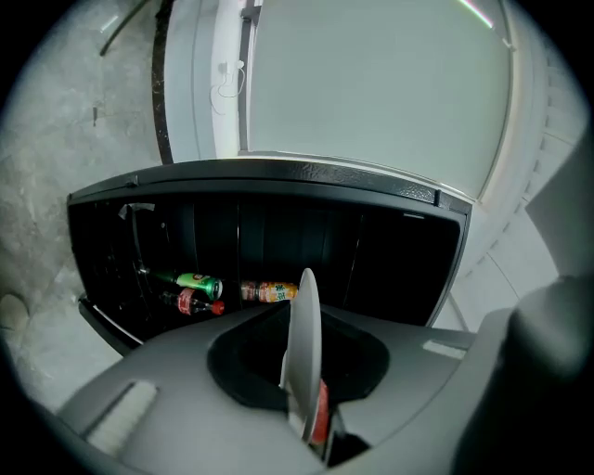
Point to a green can.
Answer:
(200, 285)
Taking depth into account, what's the distance between the spot at pixel (312, 124) and the spot at pixel (280, 144)? (in mm) Tell me briefly.
Answer:
The spot at pixel (312, 124) and the spot at pixel (280, 144) are 193 millimetres apart.
